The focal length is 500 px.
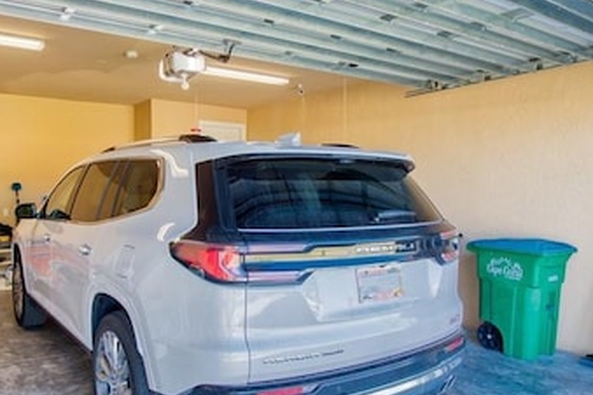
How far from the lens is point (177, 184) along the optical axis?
2223mm

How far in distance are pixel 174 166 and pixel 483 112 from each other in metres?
4.07

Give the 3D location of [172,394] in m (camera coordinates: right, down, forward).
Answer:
(-0.51, 0.81, 1.96)

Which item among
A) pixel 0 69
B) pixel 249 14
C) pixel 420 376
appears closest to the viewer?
pixel 420 376

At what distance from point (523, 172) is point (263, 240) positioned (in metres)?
3.93

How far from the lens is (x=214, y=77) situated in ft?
19.9

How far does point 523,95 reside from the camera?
17.0ft

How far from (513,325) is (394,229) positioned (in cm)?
280

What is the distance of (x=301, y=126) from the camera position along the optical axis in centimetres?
768

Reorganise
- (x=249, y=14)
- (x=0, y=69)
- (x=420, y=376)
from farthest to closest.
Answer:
(x=0, y=69), (x=249, y=14), (x=420, y=376)

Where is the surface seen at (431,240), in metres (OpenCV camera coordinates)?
(0.61, 0.21, 2.47)

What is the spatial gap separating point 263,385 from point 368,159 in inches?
46.0

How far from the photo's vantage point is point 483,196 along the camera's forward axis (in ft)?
17.9

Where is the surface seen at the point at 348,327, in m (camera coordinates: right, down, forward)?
(0.20, 0.54, 2.08)

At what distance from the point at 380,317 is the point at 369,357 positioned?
0.57 ft

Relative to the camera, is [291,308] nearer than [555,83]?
Yes

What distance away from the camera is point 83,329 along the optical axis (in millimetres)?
2861

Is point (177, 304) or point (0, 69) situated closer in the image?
point (177, 304)

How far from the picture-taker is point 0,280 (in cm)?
630

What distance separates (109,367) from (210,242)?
112cm

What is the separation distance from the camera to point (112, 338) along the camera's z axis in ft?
7.90

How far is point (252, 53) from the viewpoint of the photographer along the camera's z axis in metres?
4.24
